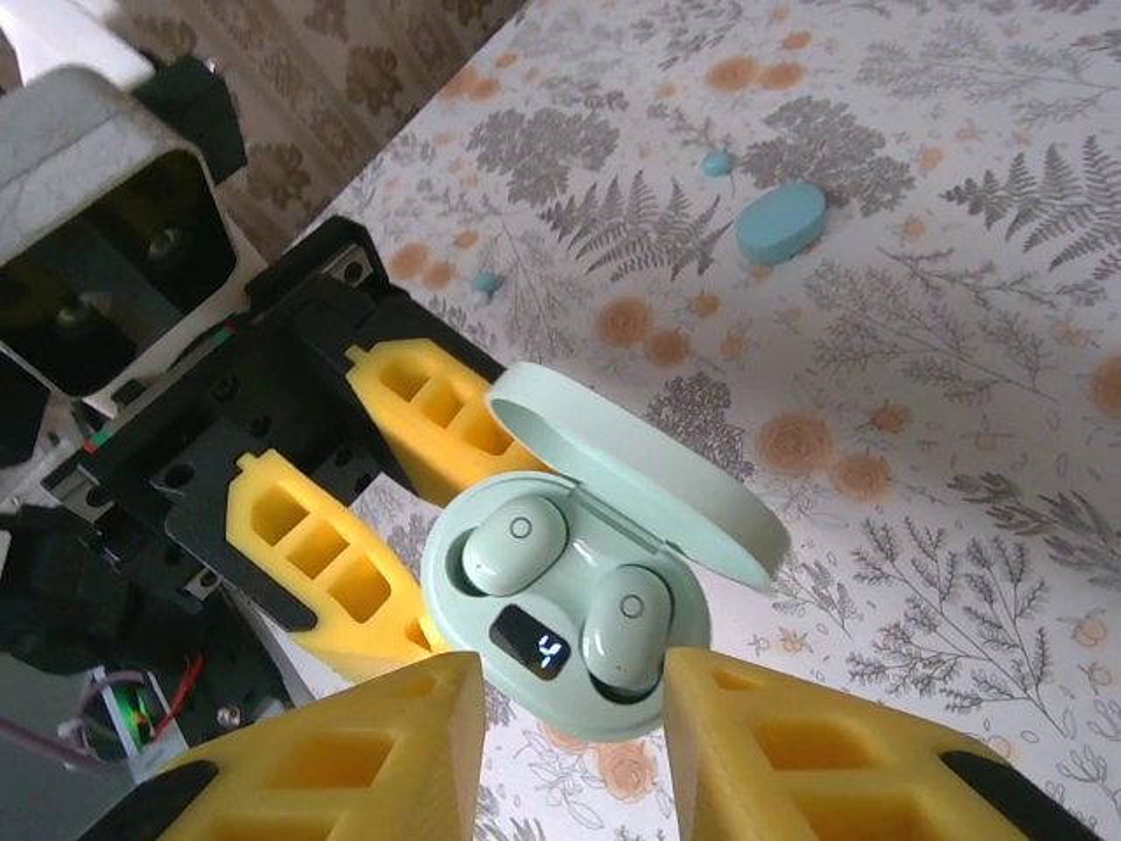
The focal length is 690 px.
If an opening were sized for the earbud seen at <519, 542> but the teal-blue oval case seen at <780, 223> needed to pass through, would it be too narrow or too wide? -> Too narrow
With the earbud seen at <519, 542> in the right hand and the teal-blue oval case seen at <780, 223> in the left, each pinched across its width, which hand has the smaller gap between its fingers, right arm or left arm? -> Right arm
